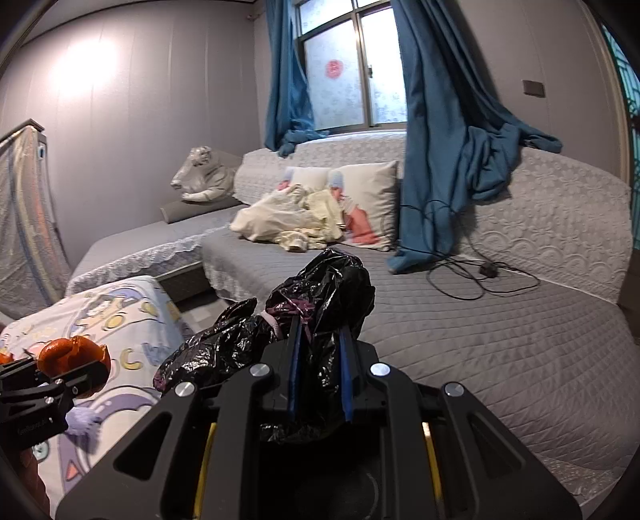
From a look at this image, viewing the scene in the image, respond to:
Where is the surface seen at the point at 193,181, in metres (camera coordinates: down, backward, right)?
(-0.684, -1.858, -1.098)

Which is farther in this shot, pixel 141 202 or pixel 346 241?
pixel 141 202

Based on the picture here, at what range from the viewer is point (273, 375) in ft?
0.24

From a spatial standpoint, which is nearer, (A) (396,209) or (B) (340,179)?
(A) (396,209)

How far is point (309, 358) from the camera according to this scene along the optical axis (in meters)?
0.10

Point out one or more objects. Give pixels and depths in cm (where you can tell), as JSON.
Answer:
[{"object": "black cable", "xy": [477, 275]}, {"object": "crumpled black plastic bag", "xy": [321, 292], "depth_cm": 12.2}]

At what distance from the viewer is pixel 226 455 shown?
0.132 ft

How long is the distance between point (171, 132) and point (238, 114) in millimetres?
727

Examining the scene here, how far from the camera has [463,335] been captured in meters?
0.45

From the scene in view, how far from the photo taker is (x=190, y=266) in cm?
129.8

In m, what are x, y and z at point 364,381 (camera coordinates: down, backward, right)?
(0.040, -0.073, 0.015)

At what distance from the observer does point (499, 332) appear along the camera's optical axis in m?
0.43

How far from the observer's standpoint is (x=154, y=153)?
1.69 meters

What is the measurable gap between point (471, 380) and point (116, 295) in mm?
787

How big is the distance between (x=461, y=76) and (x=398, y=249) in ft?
2.94

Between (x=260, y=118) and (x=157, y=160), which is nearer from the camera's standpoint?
(x=157, y=160)

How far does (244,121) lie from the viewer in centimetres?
218.9

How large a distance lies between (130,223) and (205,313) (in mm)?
1284
